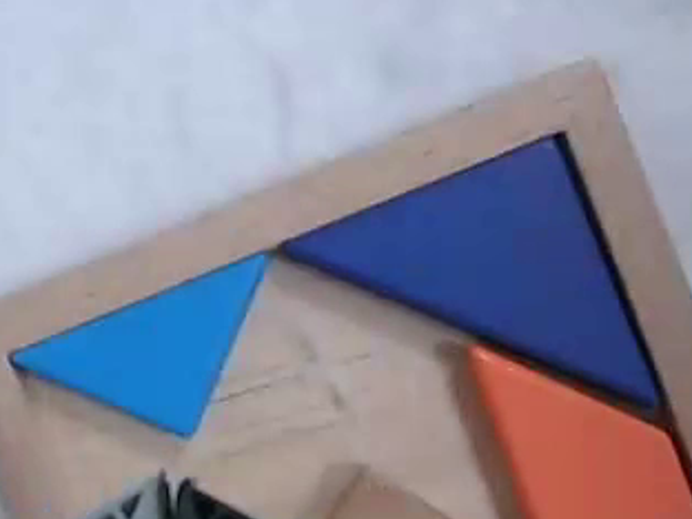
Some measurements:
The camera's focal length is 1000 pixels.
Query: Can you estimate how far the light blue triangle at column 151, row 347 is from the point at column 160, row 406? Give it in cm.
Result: 1.0
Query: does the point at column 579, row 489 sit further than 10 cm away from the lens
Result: yes
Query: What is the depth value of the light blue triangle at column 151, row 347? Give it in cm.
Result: 16.2
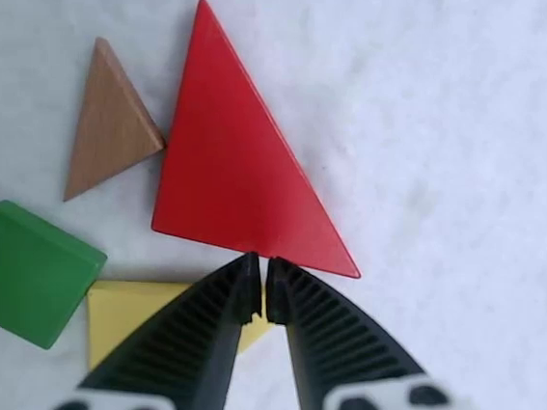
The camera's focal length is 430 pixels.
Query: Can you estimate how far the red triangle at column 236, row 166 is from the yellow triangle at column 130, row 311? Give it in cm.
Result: 5.5
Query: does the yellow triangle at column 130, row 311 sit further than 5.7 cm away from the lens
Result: yes
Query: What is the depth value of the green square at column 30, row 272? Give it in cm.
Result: 13.1
